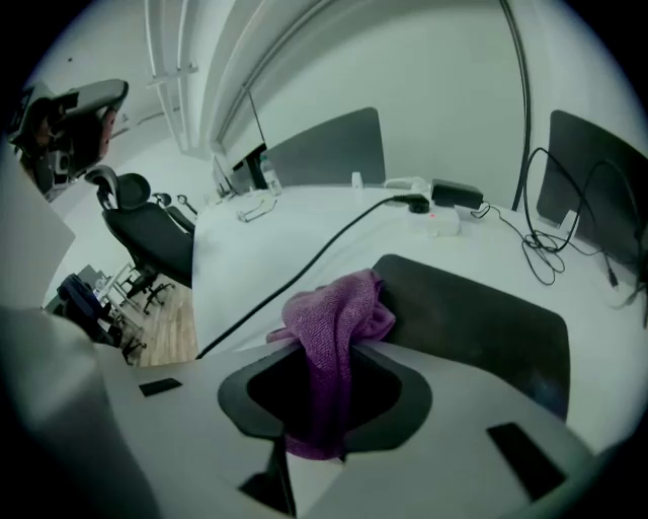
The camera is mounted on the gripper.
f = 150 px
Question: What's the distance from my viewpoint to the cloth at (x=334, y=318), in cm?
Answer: The depth is 9.7 cm.

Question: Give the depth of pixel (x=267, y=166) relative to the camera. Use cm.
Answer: Pixel (x=267, y=166) sits about 67.7 cm away.

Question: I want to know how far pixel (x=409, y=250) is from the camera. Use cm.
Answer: Pixel (x=409, y=250) sits about 21.0 cm away.

